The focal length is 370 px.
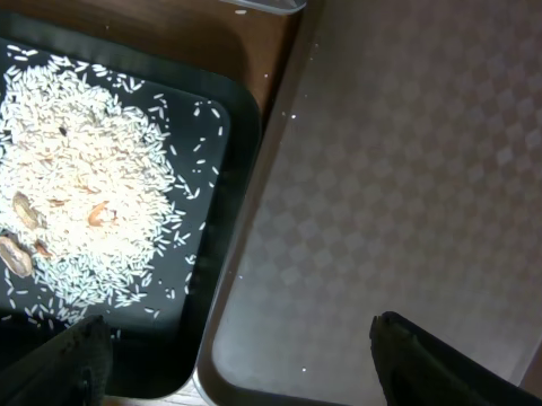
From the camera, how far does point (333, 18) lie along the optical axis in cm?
22.4

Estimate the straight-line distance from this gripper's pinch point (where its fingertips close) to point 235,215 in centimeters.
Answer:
12.6

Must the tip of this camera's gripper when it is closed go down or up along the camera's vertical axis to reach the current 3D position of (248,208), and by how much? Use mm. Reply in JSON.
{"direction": "up", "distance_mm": 31}

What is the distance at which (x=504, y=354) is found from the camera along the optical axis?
32.1cm

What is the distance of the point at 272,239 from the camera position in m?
0.246

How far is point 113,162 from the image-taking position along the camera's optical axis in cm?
20.4

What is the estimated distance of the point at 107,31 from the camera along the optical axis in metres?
0.196

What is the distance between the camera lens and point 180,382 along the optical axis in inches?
8.28

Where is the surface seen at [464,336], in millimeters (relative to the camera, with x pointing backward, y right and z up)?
(-307, 154, -108)

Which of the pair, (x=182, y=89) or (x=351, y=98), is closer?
(x=182, y=89)

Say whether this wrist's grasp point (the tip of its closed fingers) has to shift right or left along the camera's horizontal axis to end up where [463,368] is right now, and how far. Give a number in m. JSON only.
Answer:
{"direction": "right", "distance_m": 0.043}

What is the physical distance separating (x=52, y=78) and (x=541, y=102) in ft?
1.056

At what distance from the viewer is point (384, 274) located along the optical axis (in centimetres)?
27.4

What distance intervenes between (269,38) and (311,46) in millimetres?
26

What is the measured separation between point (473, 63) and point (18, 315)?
337 mm

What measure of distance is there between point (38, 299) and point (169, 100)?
14.7 centimetres

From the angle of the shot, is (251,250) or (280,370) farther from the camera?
(280,370)

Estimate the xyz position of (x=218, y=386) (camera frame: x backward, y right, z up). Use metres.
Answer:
(-0.259, -0.038, -0.132)

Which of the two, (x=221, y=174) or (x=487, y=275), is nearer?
(x=221, y=174)

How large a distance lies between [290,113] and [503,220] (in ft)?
0.609

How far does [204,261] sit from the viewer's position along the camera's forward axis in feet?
0.776

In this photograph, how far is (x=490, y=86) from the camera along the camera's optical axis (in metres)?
0.262

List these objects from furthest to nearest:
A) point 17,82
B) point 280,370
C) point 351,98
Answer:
point 280,370
point 351,98
point 17,82

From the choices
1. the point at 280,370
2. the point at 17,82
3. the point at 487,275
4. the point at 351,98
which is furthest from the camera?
the point at 487,275

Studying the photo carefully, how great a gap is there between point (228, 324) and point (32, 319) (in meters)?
0.126

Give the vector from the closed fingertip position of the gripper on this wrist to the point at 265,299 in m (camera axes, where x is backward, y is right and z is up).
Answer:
(-0.160, 0.005, -0.033)

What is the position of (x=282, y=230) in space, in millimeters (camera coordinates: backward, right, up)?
(-246, 7, -18)
